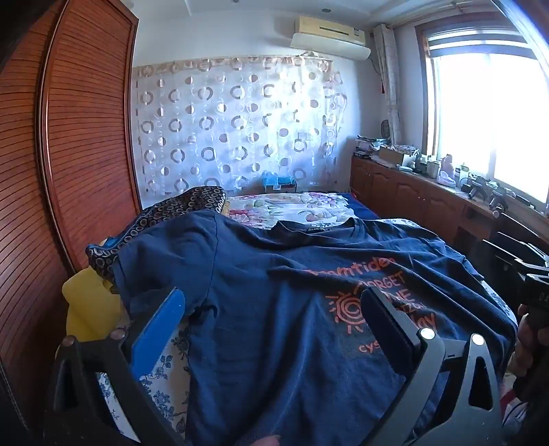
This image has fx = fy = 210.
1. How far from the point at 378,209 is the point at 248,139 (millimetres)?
1455 mm
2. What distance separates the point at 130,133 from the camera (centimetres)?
96.4 cm
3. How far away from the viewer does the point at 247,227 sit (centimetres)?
41.7 cm
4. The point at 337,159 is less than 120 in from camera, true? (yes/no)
yes
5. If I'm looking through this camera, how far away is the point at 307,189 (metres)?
2.266 m
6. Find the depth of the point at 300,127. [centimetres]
197.3 cm
